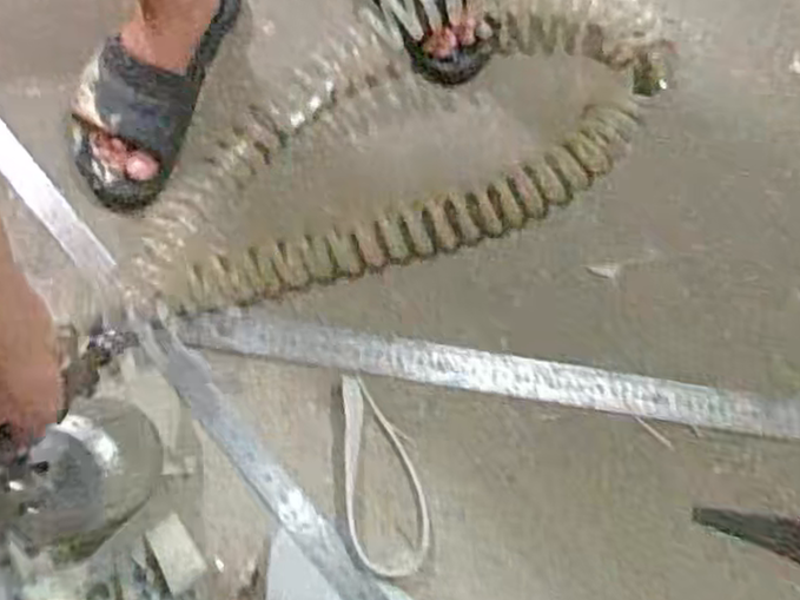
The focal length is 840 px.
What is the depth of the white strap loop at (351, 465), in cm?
75.0
